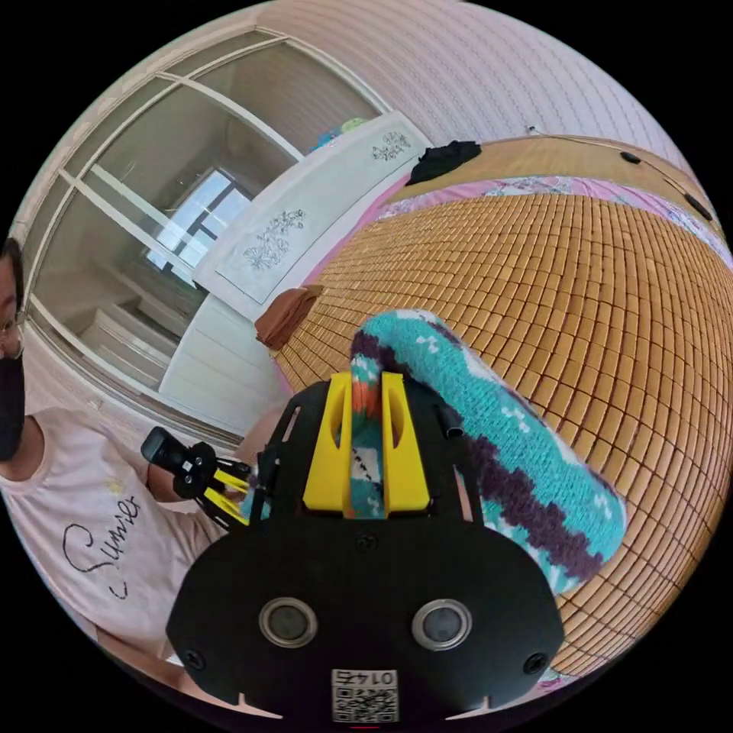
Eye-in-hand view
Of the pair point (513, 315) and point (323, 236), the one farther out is point (323, 236).
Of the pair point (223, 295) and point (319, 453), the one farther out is point (223, 295).
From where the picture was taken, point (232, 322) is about 109 cm away.
